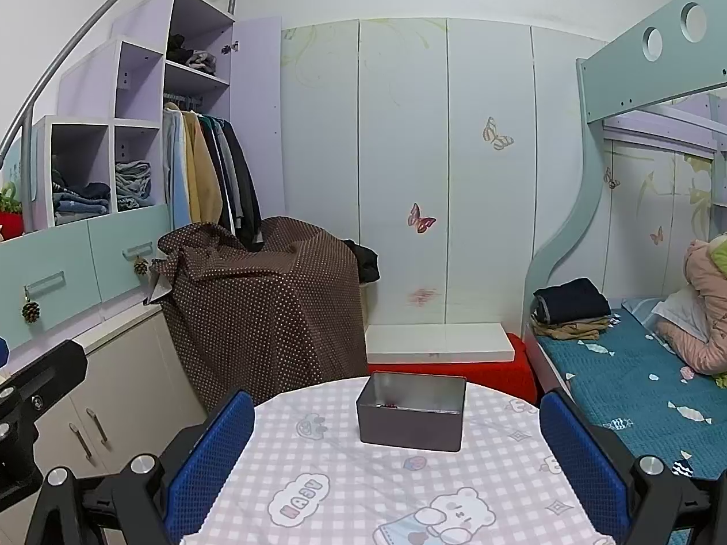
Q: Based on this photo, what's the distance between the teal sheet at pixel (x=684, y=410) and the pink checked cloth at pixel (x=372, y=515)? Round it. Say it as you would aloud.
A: One hundred two centimetres.
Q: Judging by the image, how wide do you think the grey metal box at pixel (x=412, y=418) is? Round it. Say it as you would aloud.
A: Fourteen centimetres.
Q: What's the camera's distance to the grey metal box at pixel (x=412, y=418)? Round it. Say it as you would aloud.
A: Forty-four centimetres.
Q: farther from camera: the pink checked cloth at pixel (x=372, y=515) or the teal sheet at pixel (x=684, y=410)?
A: The teal sheet.
